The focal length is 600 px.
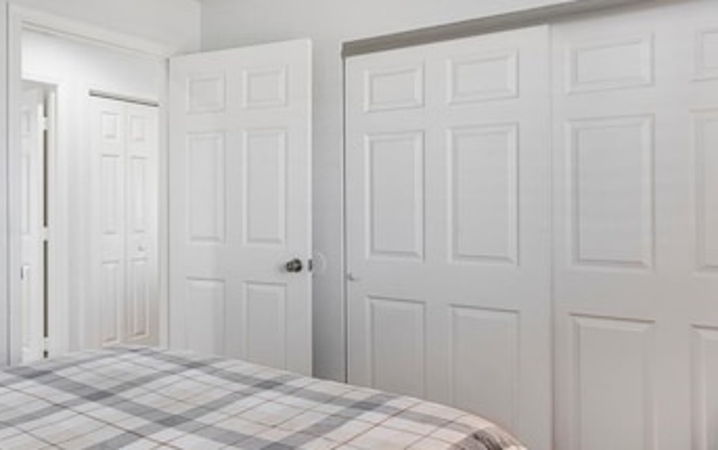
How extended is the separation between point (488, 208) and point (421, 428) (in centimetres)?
131

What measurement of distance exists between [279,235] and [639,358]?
1592 millimetres

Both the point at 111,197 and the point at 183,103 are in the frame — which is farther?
the point at 111,197

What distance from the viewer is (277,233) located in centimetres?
287

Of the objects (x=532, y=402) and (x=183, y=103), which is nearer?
(x=532, y=402)

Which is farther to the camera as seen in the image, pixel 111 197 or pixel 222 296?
pixel 111 197

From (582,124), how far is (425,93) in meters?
0.66

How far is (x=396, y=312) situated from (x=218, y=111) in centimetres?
135

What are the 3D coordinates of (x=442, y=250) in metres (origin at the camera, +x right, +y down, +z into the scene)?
(0.35, 0.11, 2.61)

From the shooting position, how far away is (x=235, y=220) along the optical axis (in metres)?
2.98

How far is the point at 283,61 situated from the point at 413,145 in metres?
0.76

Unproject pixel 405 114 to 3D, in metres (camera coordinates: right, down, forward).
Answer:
(0.20, -0.50, 2.68)

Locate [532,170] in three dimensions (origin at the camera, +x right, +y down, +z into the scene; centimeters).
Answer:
(68, -22, 240)

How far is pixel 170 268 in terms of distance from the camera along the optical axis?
316 cm

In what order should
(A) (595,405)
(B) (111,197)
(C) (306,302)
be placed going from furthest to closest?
(B) (111,197), (C) (306,302), (A) (595,405)

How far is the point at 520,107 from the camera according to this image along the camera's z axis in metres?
2.42

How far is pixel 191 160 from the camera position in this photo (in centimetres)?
309

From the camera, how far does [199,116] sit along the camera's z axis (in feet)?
10.0

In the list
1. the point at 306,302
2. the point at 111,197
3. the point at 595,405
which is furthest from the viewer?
the point at 111,197

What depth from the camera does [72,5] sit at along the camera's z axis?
263 centimetres

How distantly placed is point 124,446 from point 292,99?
192cm

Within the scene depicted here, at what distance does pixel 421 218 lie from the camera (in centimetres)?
266

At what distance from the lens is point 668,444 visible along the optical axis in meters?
2.22
